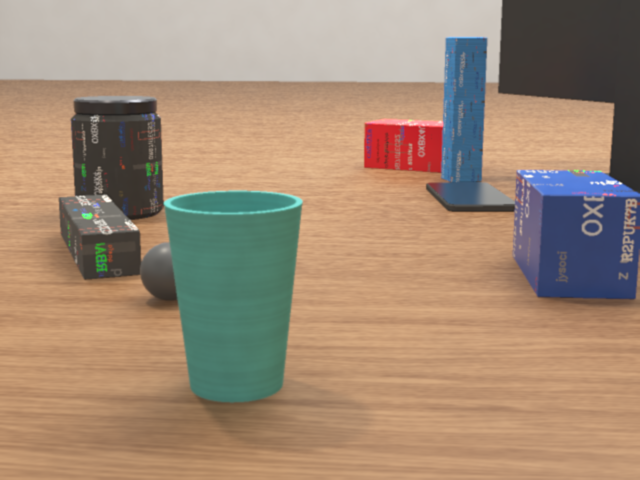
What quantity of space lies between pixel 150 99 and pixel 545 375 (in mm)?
551

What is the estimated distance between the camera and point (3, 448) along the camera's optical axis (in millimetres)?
395

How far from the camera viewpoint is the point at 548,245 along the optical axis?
2.051 ft

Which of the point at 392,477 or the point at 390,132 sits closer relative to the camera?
the point at 392,477

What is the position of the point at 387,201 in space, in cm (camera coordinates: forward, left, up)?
(102.0, -7.6, 4.3)

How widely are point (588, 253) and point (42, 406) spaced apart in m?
0.376

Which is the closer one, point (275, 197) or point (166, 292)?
point (275, 197)

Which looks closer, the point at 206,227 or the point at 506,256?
the point at 206,227

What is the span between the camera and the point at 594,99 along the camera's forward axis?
1134 millimetres

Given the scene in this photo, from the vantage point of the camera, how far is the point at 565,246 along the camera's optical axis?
625 millimetres

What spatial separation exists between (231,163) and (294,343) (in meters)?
0.832

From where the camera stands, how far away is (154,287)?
60.6 cm

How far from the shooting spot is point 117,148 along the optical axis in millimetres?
882

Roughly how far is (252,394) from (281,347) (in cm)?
2.7

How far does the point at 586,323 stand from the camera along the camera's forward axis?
57.5cm

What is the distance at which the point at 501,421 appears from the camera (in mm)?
425

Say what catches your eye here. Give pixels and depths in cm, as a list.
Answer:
- box [99,237]: 67.4 cm

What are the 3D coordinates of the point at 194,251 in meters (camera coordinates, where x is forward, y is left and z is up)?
(0.426, 0.059, -0.005)
